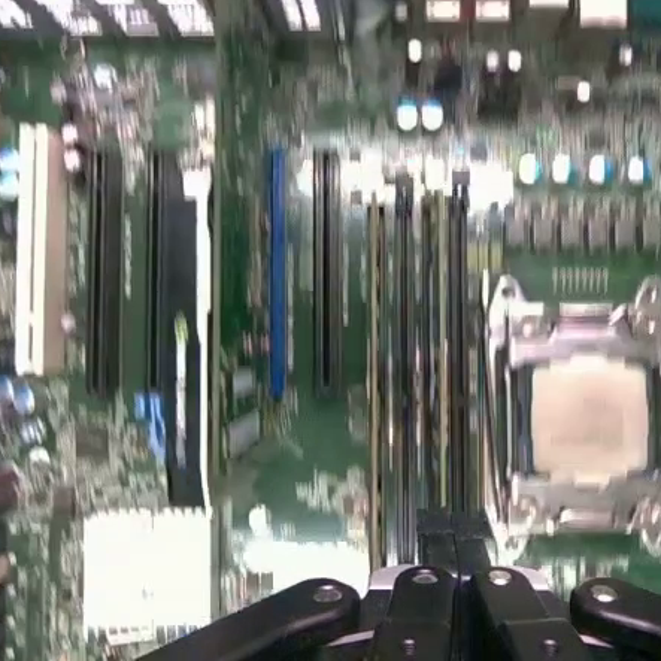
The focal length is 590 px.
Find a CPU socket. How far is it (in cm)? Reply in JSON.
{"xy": [587, 445], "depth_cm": 21.5}
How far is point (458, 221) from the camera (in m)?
0.22
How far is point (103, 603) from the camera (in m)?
0.20
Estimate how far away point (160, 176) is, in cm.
21.3
